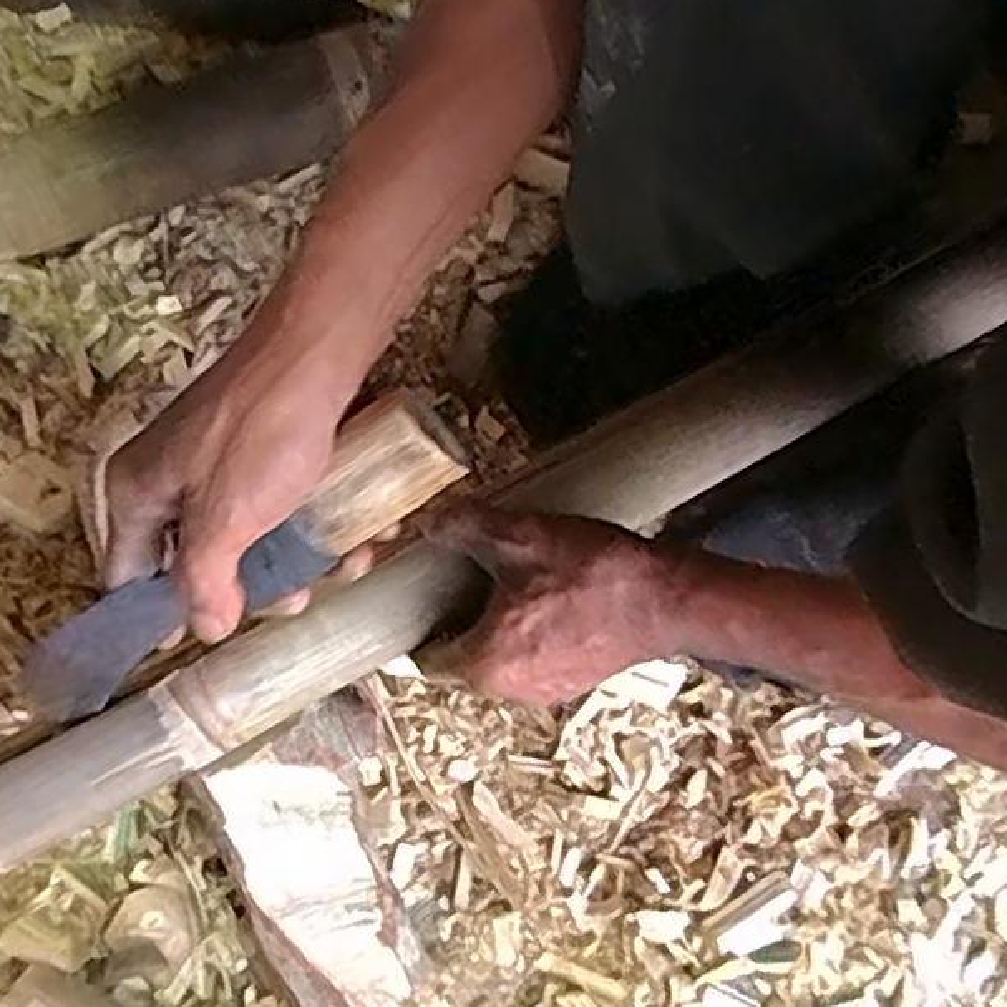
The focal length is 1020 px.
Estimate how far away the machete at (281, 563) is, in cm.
41.2
